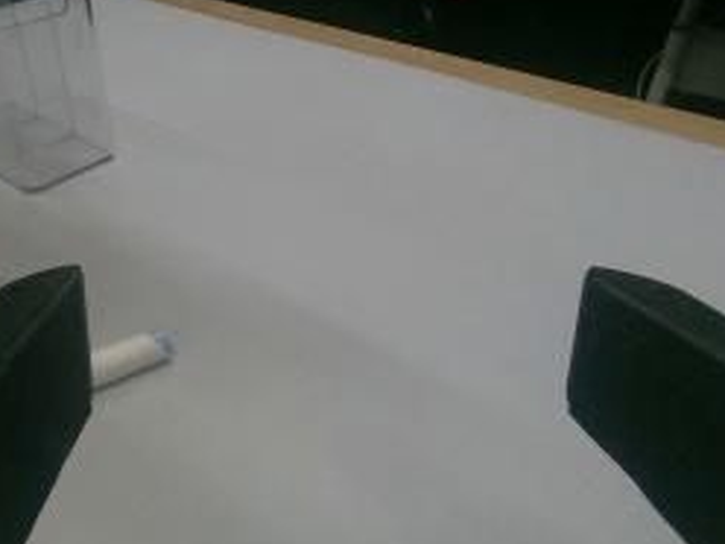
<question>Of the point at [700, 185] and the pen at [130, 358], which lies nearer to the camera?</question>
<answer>The pen at [130, 358].</answer>
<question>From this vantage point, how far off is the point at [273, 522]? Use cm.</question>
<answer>Approximately 18.4 centimetres.</answer>
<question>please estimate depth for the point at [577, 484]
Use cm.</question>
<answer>Approximately 20.9 centimetres.</answer>
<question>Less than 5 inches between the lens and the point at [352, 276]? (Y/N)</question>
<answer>N.</answer>
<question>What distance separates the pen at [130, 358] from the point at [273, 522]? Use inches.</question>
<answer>Approximately 3.1 inches.</answer>
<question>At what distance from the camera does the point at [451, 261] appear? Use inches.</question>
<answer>Approximately 11.8 inches.</answer>
